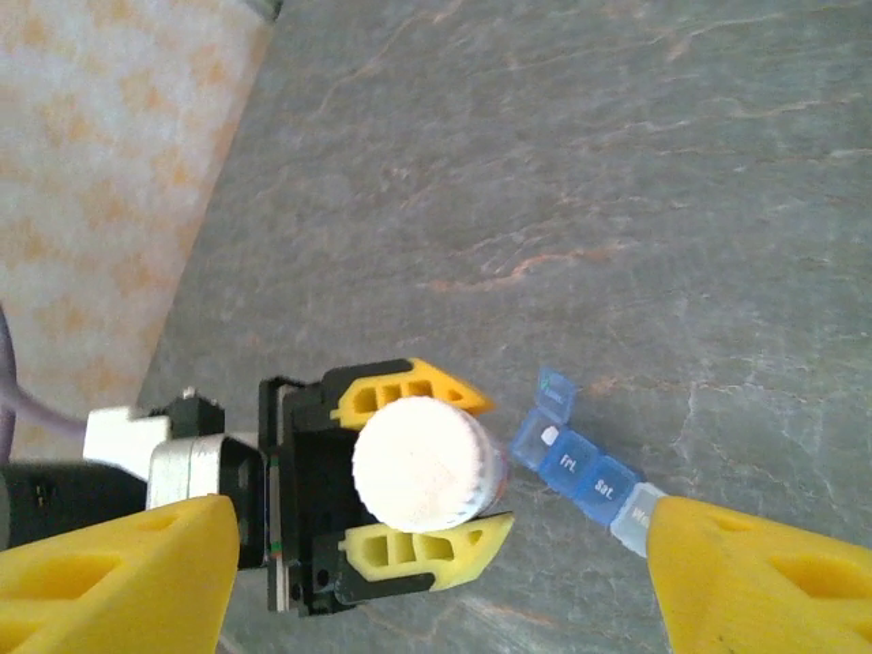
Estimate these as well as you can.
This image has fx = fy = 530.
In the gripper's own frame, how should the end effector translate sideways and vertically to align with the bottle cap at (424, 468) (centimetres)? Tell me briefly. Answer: Move the gripper 0.6 cm left and 3.8 cm down.
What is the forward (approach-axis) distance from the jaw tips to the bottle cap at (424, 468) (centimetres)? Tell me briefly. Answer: 5.7 cm along the approach axis.
